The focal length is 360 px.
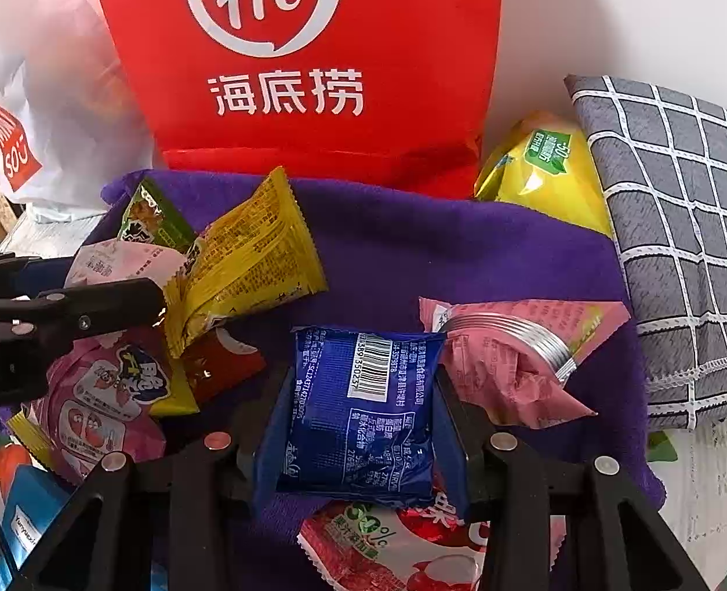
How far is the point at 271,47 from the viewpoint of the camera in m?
0.144

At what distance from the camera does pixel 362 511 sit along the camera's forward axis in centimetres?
9.7

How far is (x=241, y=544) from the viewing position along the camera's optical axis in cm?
12.1

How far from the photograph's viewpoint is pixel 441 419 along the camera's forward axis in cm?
9.3

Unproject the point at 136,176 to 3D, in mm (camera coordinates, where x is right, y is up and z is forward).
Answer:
(-173, 89, 221)

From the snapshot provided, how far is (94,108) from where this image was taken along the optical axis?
0.184 meters

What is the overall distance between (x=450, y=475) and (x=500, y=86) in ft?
0.882

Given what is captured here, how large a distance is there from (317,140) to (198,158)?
9.4 cm

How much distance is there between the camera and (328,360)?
0.115 m

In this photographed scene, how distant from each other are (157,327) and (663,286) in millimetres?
241

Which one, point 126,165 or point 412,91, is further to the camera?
point 126,165

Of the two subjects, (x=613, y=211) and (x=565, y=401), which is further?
(x=613, y=211)

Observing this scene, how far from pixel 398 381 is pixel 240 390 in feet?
0.306

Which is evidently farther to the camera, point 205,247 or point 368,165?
point 368,165

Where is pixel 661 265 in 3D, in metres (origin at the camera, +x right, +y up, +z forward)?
(0.155, 0.014, 0.138)

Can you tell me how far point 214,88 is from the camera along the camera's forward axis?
0.558 ft

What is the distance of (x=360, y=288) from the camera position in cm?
19.6

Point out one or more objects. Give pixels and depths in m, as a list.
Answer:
- blue foil packet [363,410]: 0.103 m
